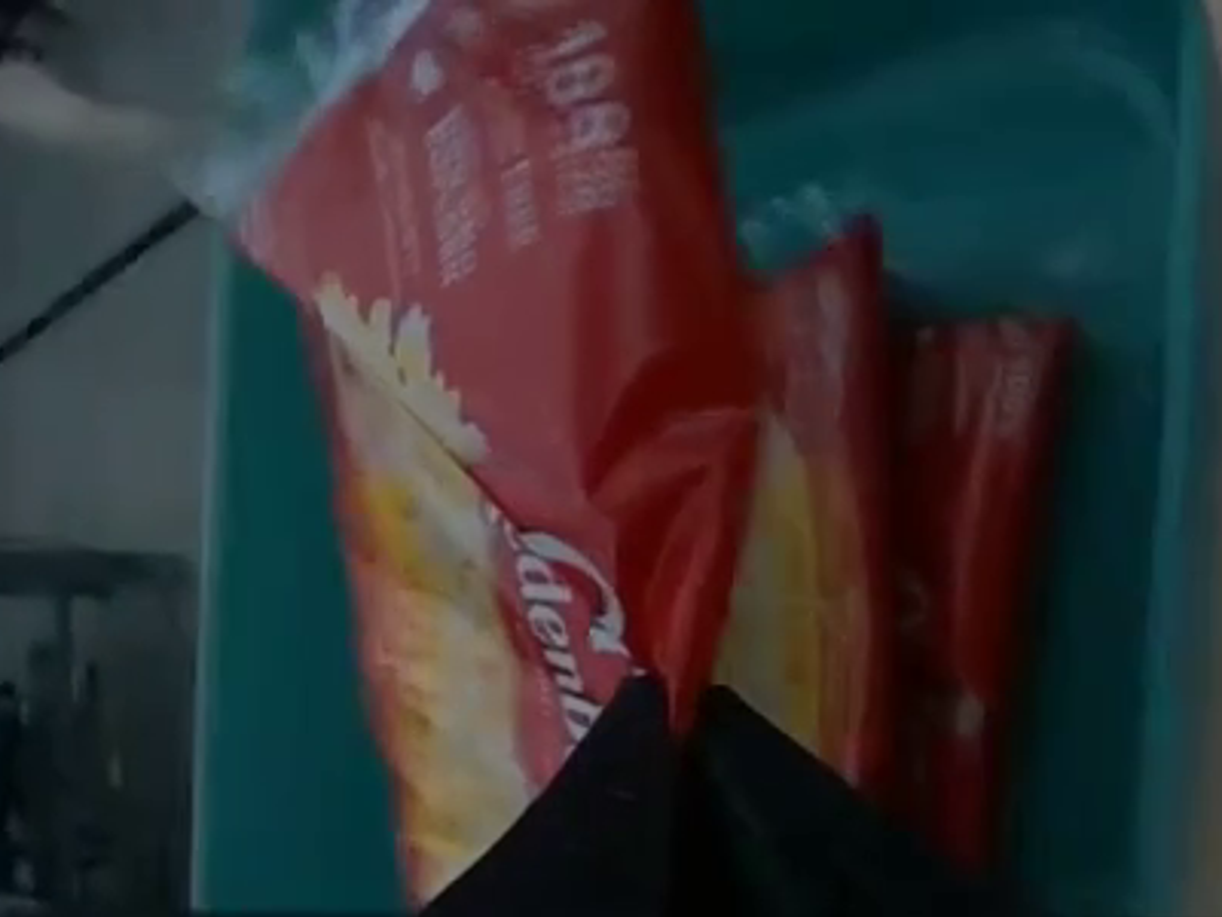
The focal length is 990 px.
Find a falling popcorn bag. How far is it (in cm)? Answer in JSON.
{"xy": [484, 218], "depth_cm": 11.7}
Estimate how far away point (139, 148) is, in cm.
282.6
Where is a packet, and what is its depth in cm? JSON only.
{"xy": [823, 356], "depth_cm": 18.0}
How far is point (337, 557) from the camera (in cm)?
23.3
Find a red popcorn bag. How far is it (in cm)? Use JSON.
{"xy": [988, 365], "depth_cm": 17.9}
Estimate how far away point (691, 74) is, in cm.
10.6
